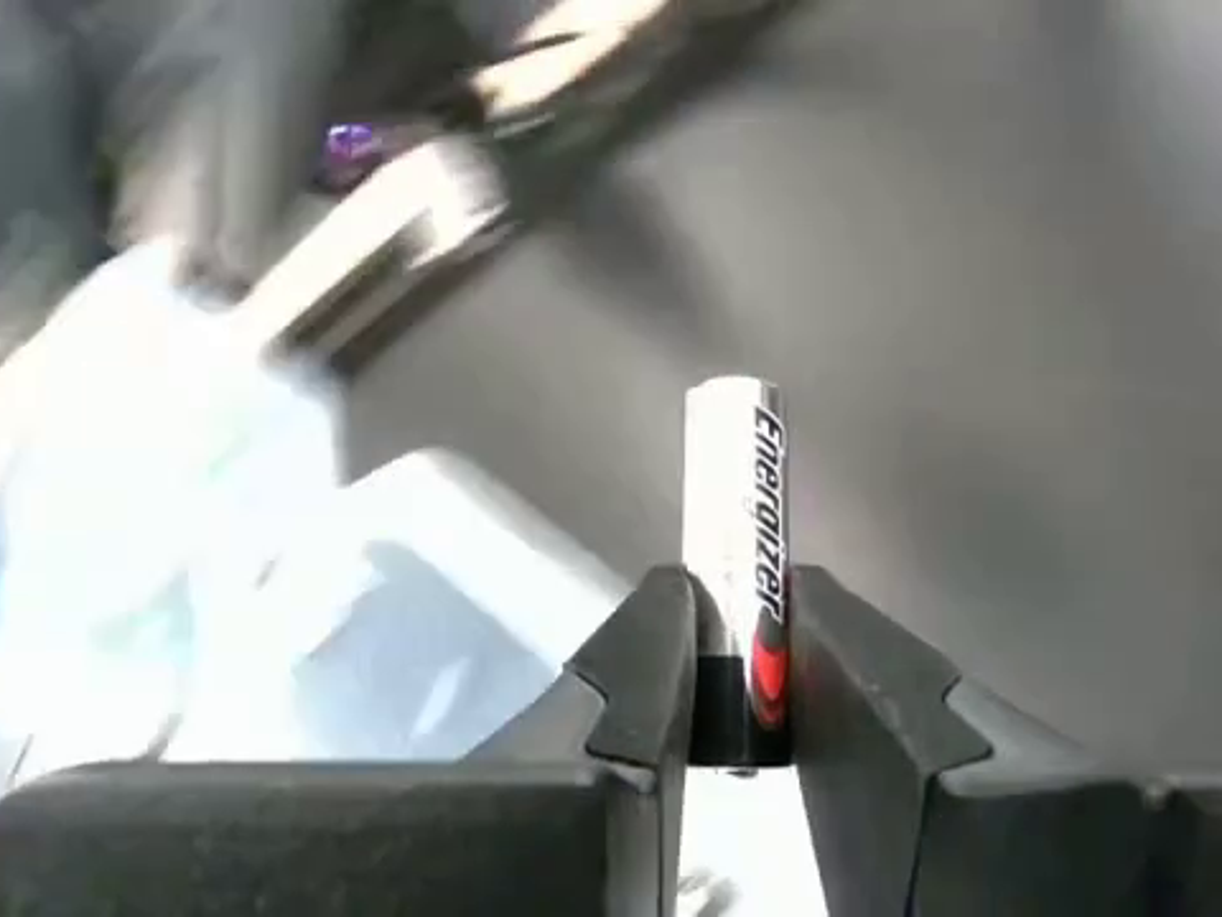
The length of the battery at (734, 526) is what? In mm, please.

48mm

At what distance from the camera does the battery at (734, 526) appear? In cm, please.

10cm

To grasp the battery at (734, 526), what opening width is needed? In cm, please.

1cm

